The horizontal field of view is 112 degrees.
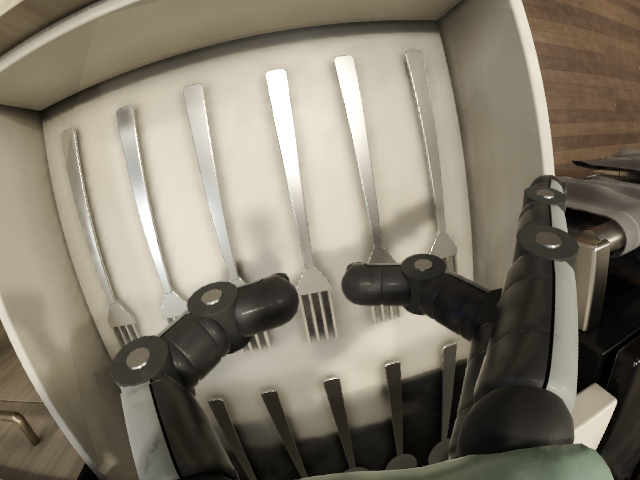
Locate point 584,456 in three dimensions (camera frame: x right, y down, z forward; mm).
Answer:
(33, 27, 25)

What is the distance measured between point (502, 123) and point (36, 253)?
0.311 m

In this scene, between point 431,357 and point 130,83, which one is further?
point 431,357

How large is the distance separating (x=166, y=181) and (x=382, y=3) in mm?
181

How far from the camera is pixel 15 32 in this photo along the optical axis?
0.085 m

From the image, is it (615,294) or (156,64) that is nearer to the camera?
(156,64)

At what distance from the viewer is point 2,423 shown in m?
0.201

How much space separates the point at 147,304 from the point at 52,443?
0.187 m

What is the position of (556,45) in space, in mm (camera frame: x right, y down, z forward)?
(1003, -825, 960)

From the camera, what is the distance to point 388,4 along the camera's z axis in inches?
6.47

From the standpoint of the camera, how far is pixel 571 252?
62mm

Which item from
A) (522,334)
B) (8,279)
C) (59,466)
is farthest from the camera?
(59,466)

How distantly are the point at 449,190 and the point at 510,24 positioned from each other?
0.126m

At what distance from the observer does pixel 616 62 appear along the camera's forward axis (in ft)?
3.300

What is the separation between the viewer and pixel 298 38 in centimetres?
19.0

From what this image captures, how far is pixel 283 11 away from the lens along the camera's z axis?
0.157 meters

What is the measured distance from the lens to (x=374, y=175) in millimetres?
217

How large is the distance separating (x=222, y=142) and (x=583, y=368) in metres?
0.299

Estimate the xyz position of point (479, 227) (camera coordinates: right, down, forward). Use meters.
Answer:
(0.119, -0.009, 0.224)

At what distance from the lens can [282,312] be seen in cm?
11.0

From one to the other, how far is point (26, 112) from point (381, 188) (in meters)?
0.268

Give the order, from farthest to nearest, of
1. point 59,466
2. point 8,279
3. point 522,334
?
point 59,466, point 8,279, point 522,334

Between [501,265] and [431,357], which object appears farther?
[431,357]
